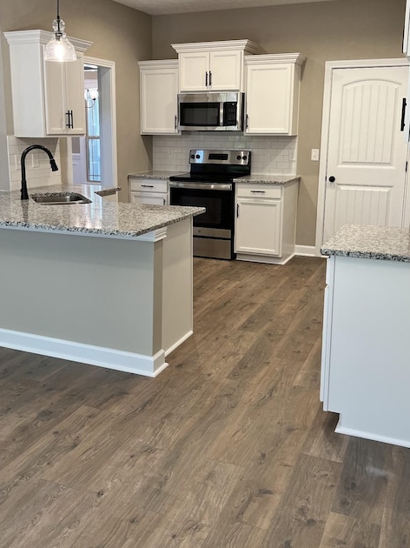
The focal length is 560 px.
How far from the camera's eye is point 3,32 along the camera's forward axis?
165 inches

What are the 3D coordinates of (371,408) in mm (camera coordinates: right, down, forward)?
(775, 623, 2682)

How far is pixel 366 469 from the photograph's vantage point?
248cm

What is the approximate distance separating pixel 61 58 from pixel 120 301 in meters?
1.52

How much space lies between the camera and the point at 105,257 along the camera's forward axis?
327 cm

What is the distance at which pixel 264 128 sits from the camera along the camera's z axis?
5.85 m

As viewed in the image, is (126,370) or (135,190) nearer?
(126,370)

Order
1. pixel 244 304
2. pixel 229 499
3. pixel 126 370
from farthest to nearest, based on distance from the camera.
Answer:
1. pixel 244 304
2. pixel 126 370
3. pixel 229 499

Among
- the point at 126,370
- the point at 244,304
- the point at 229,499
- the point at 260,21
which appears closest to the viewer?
the point at 229,499

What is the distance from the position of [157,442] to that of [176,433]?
0.12 metres

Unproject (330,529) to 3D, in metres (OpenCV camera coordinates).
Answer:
(0.46, 0.93, 2.12)

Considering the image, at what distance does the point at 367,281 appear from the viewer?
253 centimetres

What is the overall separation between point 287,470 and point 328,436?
14.0 inches

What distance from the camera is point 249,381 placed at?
10.8 ft

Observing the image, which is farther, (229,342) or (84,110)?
(84,110)

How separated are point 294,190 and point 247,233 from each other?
75 centimetres

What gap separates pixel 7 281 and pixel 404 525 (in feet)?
8.67

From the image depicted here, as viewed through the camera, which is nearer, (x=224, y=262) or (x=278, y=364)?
(x=278, y=364)

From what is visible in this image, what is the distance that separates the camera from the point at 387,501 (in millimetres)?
2282

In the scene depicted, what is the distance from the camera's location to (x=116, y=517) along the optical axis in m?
2.15

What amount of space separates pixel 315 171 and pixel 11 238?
364 cm

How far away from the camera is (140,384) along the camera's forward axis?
3207mm

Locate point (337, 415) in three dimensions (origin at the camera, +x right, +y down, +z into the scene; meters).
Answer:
(0.67, 0.71, 2.91)
